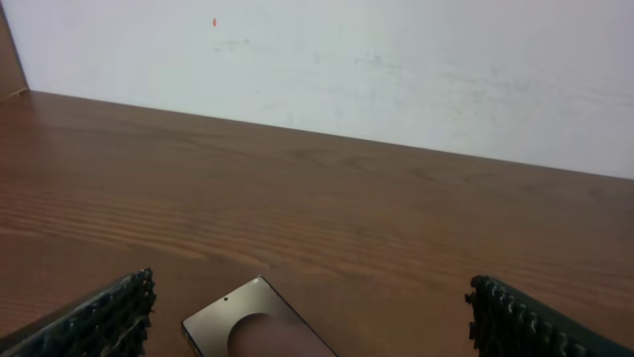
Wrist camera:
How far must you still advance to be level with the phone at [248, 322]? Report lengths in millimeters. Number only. 107
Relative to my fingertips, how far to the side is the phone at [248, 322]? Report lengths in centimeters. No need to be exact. left: 6
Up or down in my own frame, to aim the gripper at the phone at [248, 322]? down
